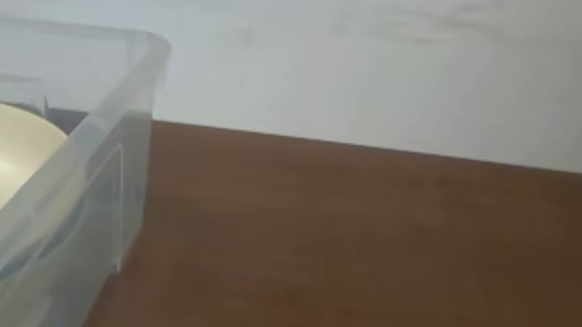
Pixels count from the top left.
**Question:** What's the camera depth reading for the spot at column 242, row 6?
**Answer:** 583 mm

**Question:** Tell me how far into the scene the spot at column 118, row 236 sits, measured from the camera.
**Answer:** 384 mm

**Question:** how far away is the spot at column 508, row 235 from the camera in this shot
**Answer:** 495 mm

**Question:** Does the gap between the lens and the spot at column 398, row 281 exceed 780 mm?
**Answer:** no

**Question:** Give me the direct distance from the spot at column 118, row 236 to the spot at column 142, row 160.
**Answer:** 58 mm

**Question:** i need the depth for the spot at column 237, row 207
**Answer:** 489 mm

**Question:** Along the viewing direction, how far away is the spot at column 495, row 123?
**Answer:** 608 mm

